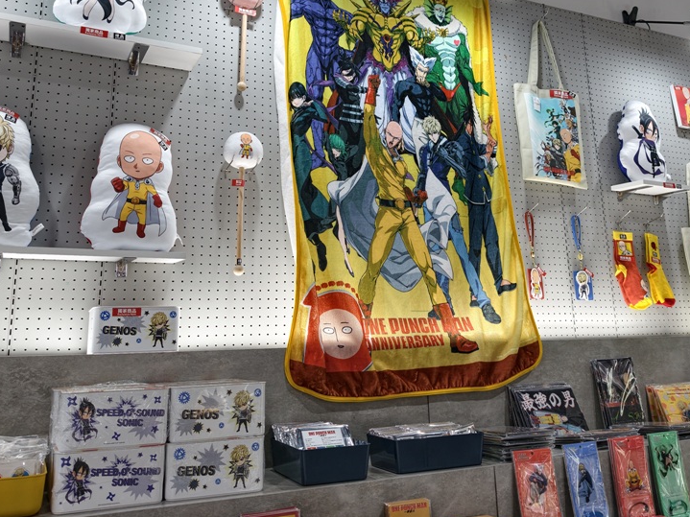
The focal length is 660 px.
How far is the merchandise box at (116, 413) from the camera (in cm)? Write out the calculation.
Edges: (50, 420), (168, 411)
True size: about 24.5 cm
Size in pixels = sqrt((168 - 50)^2 + (420 - 411)^2) = 118 px
Distance from the camera = focal length * true size / size in pixels = 660 * 24.5 / 118 = 137.0 cm
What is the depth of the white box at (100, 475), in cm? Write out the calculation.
Edges: (50, 483), (163, 475)
True size: about 23.4 cm
Size in pixels = sqrt((163 - 50)^2 + (483 - 475)^2) = 113 px
Distance from the camera = focal length * true size / size in pixels = 660 * 23.4 / 113 = 136.7 cm
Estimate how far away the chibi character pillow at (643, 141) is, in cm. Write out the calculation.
Edges: (630, 100), (648, 180)
True size: about 32.6 cm
Size in pixels = sqrt((648 - 630)^2 + (180 - 100)^2) = 82 px
Distance from the camera = focal length * true size / size in pixels = 660 * 32.6 / 82 = 262.4 cm
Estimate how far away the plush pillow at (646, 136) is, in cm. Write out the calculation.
Edges: (629, 100), (647, 180)
True size: about 32.4 cm
Size in pixels = sqrt((647 - 629)^2 + (180 - 100)^2) = 82 px
Distance from the camera = focal length * true size / size in pixels = 660 * 32.4 / 82 = 260.8 cm
